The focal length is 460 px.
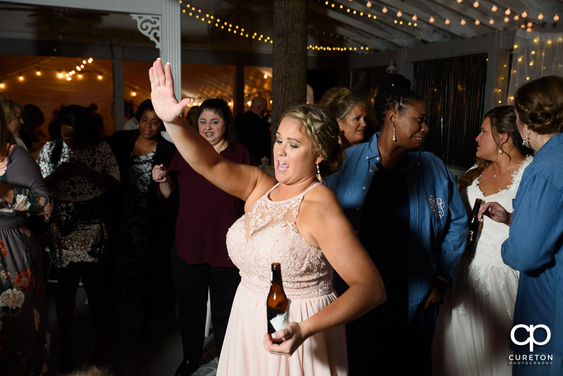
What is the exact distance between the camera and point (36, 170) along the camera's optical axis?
2.36 metres

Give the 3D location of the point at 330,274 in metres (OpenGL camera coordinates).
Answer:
(0.17, -0.30, -1.59)

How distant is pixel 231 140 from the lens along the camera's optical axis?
284 centimetres

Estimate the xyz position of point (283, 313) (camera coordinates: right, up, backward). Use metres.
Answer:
(0.00, -0.36, -1.31)

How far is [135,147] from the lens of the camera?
3.38 metres

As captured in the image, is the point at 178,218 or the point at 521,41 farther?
the point at 521,41

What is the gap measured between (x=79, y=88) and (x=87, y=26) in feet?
6.66

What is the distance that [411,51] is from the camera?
321 inches

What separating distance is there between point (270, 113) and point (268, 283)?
7863 mm

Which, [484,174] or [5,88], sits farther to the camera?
[5,88]

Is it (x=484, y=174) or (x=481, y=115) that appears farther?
(x=481, y=115)

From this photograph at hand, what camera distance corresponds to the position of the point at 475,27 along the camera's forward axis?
6602mm

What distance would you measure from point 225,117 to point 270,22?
6.88m

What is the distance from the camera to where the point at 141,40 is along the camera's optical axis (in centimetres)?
837

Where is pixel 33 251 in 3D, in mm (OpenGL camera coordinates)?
(-1255, -323, -2322)

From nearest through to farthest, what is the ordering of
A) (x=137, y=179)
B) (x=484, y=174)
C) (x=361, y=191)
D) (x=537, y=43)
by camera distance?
(x=361, y=191) → (x=484, y=174) → (x=137, y=179) → (x=537, y=43)

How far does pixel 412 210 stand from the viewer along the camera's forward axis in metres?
2.04

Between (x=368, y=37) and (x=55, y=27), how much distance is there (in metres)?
5.65

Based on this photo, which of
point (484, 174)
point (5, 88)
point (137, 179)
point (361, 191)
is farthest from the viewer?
point (5, 88)

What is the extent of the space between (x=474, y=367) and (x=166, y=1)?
3804 mm

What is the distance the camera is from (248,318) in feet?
5.14

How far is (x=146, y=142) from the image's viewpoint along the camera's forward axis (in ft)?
11.1

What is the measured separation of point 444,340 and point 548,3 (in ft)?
15.2
